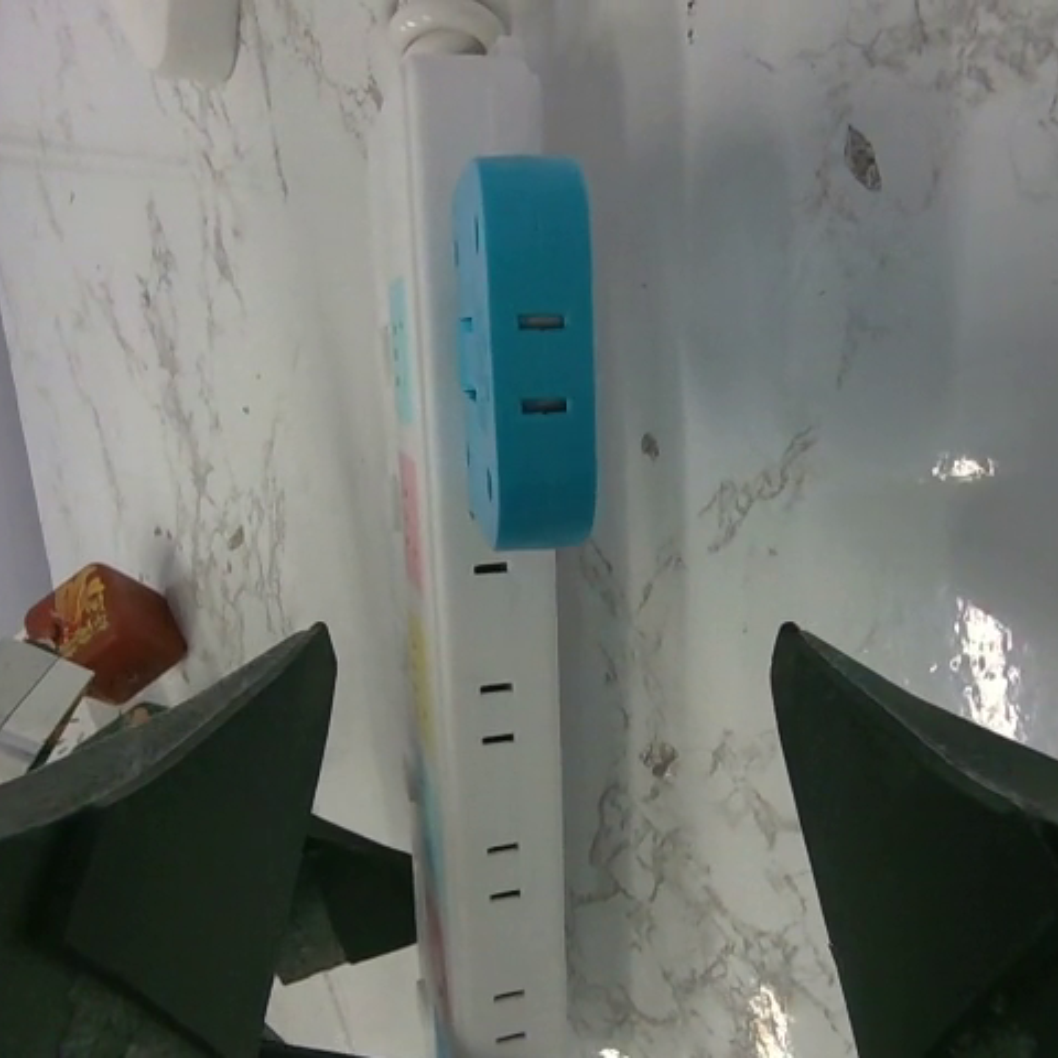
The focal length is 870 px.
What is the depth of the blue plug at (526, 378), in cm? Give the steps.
True span: about 6.2 cm
Endpoints: (520, 158), (532, 548)
Apparent span = sqrt((532 - 520)^2 + (548 - 158)^2) = 390 px
Depth = focal length * true span / apparent span = 870 * 6.2 / 390 = 13.8 cm
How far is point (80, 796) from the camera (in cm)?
8.0
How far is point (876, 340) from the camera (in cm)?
16.9
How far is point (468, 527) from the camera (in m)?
0.196
